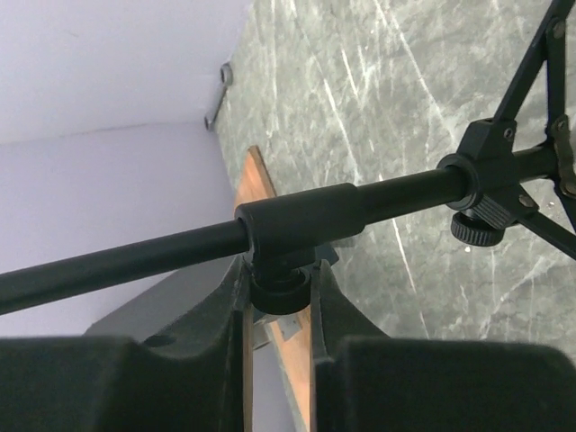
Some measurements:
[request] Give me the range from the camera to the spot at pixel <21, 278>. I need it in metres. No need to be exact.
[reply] 0.10 metres, roughly.
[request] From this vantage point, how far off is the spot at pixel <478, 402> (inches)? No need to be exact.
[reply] Roughly 1 inch from the viewpoint.
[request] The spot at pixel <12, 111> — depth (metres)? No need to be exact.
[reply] Its depth is about 0.63 metres.
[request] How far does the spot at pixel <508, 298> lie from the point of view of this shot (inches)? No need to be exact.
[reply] I'd say 9 inches.
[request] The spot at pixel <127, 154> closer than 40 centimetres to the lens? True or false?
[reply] False.
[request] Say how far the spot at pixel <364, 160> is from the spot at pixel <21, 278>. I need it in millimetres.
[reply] That's roughly 273 millimetres.
